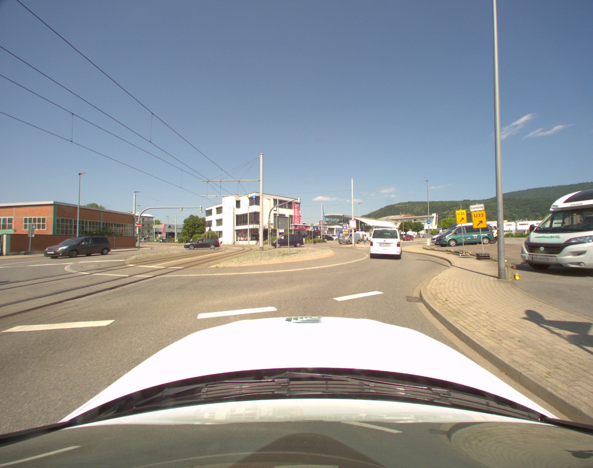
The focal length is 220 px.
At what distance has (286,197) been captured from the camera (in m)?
55.3

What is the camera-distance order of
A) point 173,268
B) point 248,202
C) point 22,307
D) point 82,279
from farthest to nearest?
point 248,202, point 173,268, point 82,279, point 22,307

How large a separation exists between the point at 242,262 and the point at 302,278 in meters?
4.89

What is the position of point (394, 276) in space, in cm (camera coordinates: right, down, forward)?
(342, 157, 804)

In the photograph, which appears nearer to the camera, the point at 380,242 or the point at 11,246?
the point at 380,242

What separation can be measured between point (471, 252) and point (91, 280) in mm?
20208

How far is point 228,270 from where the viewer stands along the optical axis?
32.8 ft

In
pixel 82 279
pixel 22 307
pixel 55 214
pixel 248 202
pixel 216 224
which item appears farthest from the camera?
pixel 216 224

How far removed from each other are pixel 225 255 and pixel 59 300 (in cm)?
1396

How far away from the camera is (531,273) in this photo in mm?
7004

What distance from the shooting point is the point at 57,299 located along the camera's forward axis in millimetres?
5516

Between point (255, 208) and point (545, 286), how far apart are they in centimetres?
4678

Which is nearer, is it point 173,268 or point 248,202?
point 173,268

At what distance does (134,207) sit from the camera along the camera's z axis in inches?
1534

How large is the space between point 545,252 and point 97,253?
29.3 m

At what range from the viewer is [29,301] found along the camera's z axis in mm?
5351

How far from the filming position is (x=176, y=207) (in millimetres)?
34744

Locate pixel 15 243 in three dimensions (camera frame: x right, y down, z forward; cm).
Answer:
(-2645, 104, 2058)

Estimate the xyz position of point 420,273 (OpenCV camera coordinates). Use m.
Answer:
(4.63, 1.56, 8.58)

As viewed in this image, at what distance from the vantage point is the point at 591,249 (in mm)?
6242

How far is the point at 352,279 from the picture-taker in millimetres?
7570

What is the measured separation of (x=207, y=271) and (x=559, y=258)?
12.1 m

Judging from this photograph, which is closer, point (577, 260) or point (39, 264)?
point (577, 260)
